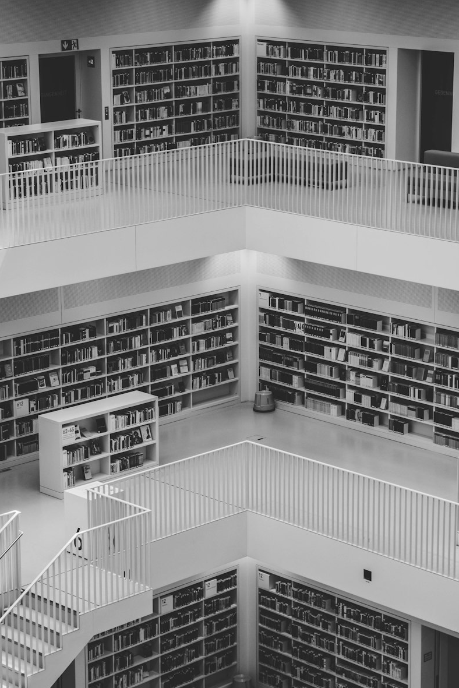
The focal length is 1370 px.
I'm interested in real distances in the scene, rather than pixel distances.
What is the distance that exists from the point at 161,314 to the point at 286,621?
449 centimetres

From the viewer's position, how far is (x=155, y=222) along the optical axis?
16.6 metres

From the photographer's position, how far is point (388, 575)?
14.1 meters

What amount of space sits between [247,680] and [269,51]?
9.19m

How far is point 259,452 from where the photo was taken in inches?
598

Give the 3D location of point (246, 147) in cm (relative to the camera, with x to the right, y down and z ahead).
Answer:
(22, -259, 1799)

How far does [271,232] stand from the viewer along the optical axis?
17562mm

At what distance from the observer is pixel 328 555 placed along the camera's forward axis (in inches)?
576

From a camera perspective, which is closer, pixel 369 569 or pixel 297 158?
pixel 369 569

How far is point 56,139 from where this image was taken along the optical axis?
18104 millimetres

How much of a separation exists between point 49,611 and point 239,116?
32.8ft

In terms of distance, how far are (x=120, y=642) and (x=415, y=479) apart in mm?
4052

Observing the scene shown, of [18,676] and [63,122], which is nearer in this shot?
[18,676]

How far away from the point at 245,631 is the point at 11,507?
3.48 metres

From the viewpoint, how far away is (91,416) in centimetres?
1661

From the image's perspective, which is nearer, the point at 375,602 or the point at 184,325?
the point at 375,602

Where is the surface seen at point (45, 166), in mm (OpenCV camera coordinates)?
(-2413, -2325, 17859)

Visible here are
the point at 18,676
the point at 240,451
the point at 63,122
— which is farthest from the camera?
the point at 63,122

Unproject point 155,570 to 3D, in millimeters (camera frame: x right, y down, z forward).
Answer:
(-773, 2353, 14248)

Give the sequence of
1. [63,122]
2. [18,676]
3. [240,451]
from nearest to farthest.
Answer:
[18,676] → [240,451] → [63,122]

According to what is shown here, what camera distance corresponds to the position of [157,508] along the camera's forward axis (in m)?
14.5

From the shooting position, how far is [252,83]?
2075 centimetres

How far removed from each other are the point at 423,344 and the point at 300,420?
2.30 meters
